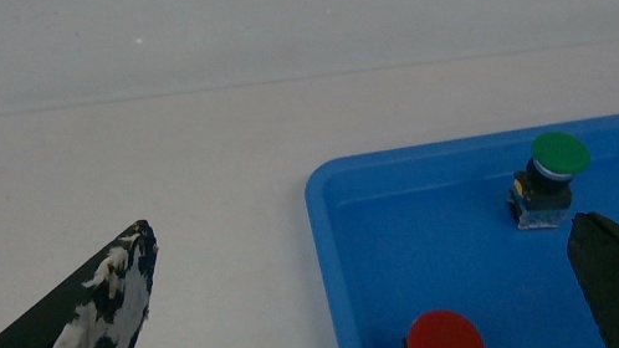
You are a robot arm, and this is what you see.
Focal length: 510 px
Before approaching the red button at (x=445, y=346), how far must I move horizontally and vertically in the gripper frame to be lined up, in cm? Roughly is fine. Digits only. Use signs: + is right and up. 5, -15
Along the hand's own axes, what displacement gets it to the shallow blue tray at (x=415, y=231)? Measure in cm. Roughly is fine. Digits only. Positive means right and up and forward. 6, -20, 22
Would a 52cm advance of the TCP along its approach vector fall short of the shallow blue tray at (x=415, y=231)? no
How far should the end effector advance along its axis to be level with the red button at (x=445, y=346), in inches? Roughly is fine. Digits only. 3
